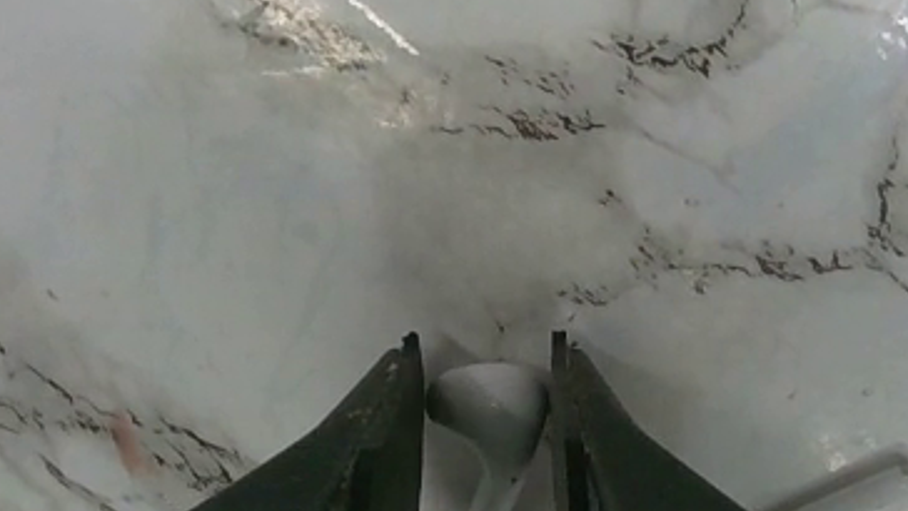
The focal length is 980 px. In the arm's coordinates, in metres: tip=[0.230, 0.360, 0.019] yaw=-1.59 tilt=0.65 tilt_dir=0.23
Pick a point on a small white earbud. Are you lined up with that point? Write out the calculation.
Small white earbud: at (487, 402)
Where the gripper would land if it went straight down: (490, 366)
Offset right in the image ≈ -0.001 m
Offset up in the image ≈ -0.005 m
Image right, in the arm's axes = (cos(yaw), sin(yaw)) = (cos(-1.59), sin(-1.59)) = (-0.019, -1.000)
Image up, in the arm's axes = (-sin(yaw), cos(yaw)) = (1.000, -0.019)
Move = offset right * image right + offset up * image up = -0.001 * (-0.019, -1.000) + (-0.005) * (1.000, -0.019) = (-0.005, 0.001) m
New position = tip + move = (0.230, 0.360) + (-0.005, 0.001) = (0.225, 0.361) m
Length of the move = sqrt((-0.005)^2 + 0.001^2) = 0.005 m
Lined up (within 0.02 m)? 0.005 < 0.02, so yes
